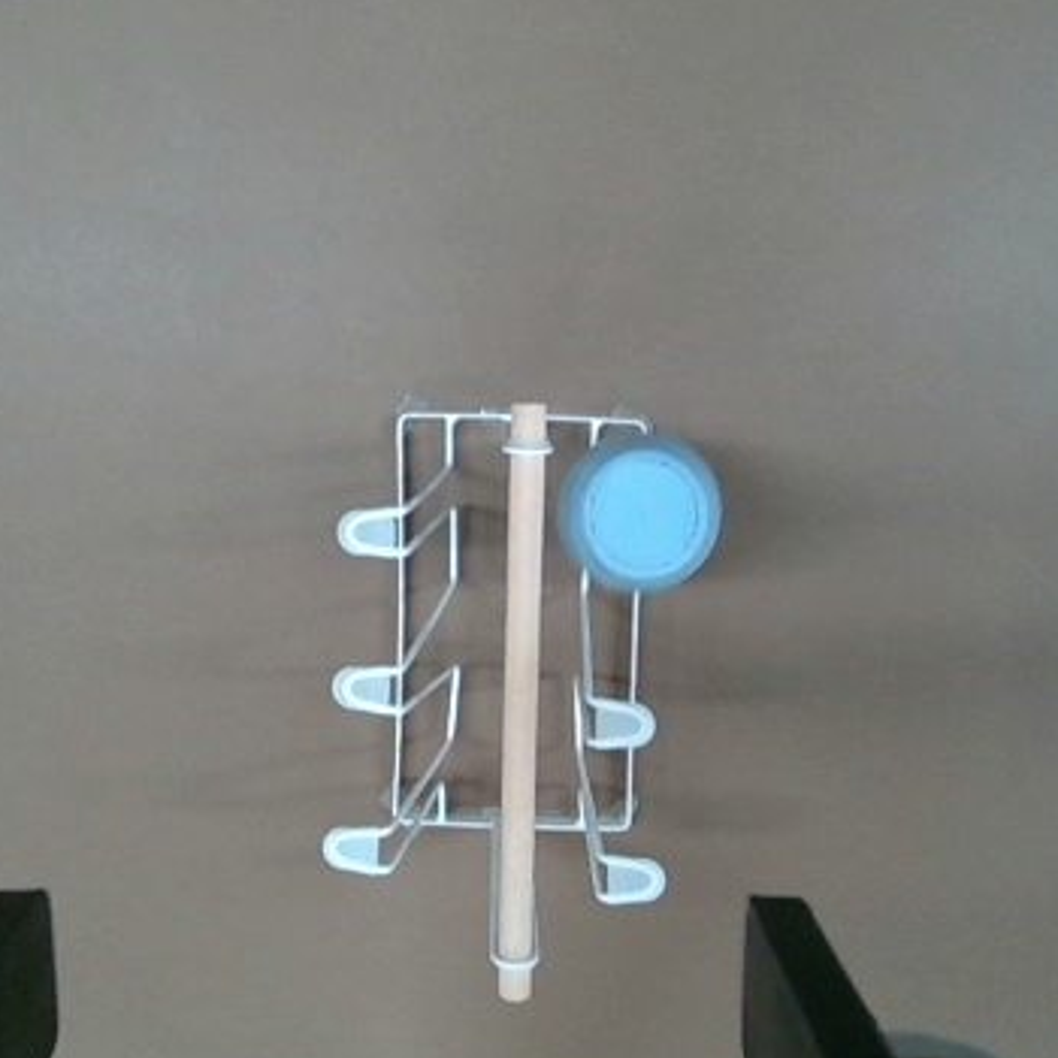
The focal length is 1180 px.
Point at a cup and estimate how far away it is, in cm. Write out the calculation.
Pixel: (648, 518)
Edges: (629, 592), (651, 436)
Size in pixels = sqrt((651 - 629)^2 + (592 - 436)^2) = 158 px
Physical size: about 6.5 cm
Depth = focal length * physical size / size in pixels = 1180 * 6.5 / 158 = 48.5 cm
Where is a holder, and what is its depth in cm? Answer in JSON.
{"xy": [370, 690], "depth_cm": 49.7}
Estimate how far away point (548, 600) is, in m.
0.645
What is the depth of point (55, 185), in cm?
62.5
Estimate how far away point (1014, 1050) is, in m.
0.674
